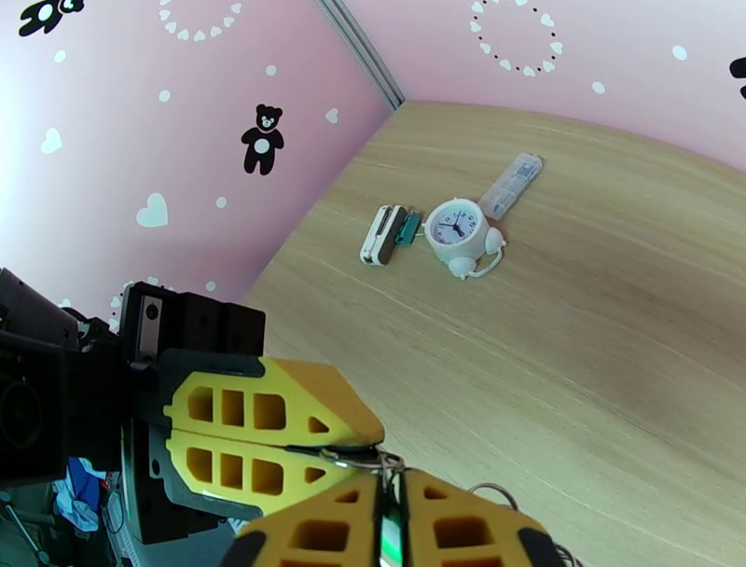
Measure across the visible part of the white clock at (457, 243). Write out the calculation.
Physical span ≈ 8.2 cm
Edge pixels: (439, 258), (486, 220)
Apparent span = √((486 − 439)² + (258 − 220)²) = 60 px
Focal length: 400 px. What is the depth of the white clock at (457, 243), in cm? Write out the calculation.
Depth = focal length × physical span ÷ apparent span = 400 × 8.2 ÷ 60 = 54.7 cm
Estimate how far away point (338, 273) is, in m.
0.641
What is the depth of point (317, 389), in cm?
10.7
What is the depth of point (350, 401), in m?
0.111
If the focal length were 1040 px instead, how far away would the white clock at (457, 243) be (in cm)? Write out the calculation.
Depth = focal length × physical span ÷ apparent span = 1040 × 8.2 ÷ 60 = 142.1 cm
